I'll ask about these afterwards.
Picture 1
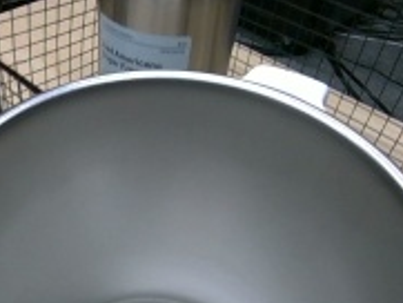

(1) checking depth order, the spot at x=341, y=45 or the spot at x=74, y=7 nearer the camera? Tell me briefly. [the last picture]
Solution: Should be the spot at x=74, y=7.
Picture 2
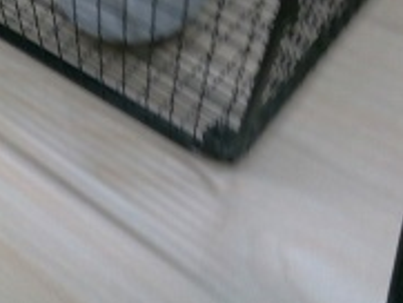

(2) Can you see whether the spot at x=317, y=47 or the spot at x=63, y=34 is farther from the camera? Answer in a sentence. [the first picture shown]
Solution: The spot at x=317, y=47 lies farther out.
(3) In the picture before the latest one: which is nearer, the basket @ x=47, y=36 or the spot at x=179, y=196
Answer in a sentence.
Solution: The closer one is the spot at x=179, y=196.
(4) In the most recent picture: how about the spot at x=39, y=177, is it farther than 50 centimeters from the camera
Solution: no
